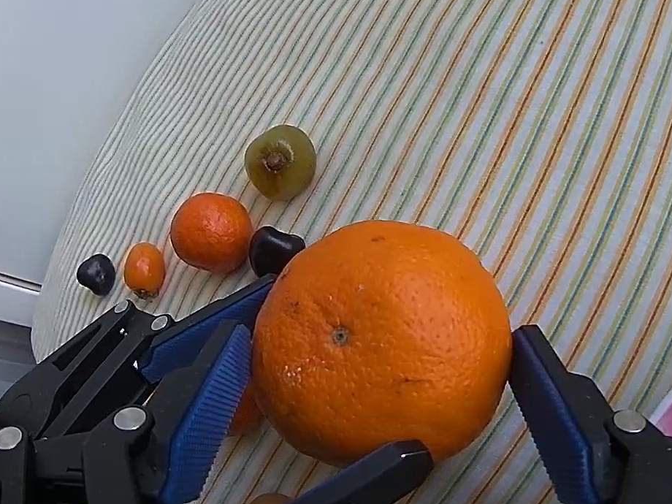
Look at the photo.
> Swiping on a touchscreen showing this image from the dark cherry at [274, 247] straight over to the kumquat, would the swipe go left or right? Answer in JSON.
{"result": "left"}
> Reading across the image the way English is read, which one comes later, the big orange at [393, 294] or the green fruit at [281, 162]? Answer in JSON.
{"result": "the big orange"}
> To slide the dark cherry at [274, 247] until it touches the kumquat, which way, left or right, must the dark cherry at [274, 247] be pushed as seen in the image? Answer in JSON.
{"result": "left"}
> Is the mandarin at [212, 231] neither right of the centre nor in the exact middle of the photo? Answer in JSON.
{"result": "yes"}
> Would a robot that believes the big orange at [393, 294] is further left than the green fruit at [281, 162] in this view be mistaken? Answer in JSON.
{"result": "yes"}
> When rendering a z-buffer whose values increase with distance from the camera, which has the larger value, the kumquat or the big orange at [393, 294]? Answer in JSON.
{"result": "the kumquat"}
